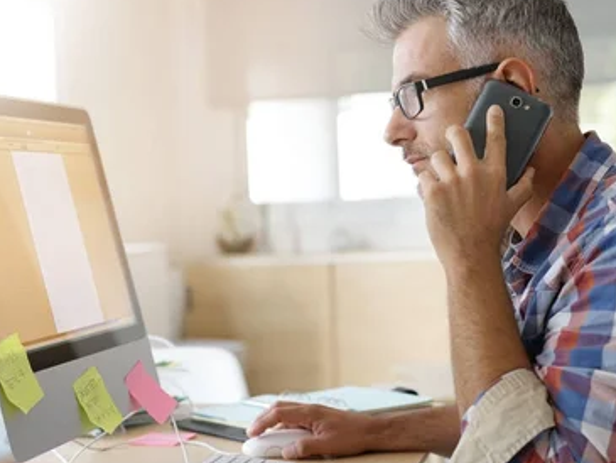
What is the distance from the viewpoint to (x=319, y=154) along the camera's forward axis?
5422mm

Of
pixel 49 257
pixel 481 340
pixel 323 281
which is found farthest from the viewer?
pixel 323 281

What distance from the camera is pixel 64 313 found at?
1315 mm

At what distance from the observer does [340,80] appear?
5226 millimetres

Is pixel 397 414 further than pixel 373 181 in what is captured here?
No

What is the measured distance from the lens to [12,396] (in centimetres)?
115

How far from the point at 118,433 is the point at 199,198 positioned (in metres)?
3.98

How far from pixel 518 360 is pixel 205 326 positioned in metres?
4.07

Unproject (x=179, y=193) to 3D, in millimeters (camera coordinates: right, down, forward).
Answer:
(-726, -215, 5593)

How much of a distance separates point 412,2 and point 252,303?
376 cm

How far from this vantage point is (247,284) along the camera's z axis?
498cm

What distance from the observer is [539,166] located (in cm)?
130

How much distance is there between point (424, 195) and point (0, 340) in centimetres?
53

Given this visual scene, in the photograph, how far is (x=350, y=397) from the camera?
1.68m

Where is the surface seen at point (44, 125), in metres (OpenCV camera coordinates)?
(-0.37, -0.15, 1.40)

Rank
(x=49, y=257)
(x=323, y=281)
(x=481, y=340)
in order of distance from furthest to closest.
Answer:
(x=323, y=281) → (x=49, y=257) → (x=481, y=340)

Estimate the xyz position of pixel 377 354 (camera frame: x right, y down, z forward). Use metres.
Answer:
(0.34, 0.59, 4.84)

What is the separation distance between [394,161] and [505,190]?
424 cm

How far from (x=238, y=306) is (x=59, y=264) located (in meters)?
3.68

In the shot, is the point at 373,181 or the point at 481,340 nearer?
the point at 481,340

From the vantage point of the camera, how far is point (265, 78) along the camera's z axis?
5.31m

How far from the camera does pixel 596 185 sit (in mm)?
1198

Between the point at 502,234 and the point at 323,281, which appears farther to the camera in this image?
the point at 323,281
